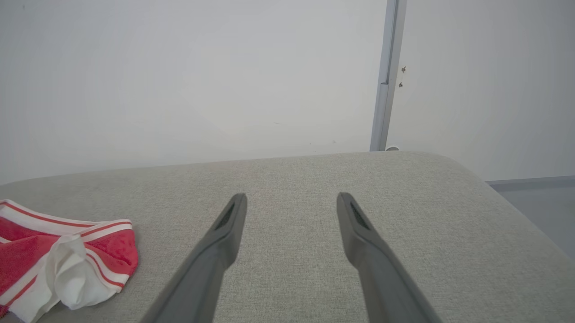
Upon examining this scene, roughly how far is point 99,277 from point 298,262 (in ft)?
0.64

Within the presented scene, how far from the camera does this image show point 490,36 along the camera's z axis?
533 millimetres

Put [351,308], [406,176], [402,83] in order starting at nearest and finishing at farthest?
[351,308] < [406,176] < [402,83]

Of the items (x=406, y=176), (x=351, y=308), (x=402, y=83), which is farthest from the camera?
(x=402, y=83)

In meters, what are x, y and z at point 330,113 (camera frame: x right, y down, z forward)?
(0.113, -0.123, 0.577)

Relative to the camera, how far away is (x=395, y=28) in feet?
1.69

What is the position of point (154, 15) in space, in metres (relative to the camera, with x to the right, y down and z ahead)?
(-0.276, -0.305, 0.453)

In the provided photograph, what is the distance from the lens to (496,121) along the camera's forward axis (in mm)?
647

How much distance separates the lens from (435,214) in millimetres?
286

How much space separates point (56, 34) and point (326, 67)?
1.973 feet

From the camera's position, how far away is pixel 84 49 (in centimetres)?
47.4

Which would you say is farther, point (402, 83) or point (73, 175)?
point (402, 83)

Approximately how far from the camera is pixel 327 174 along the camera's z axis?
37.6 centimetres

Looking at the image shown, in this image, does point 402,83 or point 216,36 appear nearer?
point 216,36

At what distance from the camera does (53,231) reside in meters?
0.27

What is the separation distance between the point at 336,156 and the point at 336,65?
0.23 metres

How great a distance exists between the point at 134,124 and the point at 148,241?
0.41 m

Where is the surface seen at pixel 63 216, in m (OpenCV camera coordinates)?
(-0.349, 0.086, 0.334)

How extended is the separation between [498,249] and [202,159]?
618 millimetres

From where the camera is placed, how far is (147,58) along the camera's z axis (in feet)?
1.62

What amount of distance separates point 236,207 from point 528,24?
2.758 ft

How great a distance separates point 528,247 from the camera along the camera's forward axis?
0.23 m
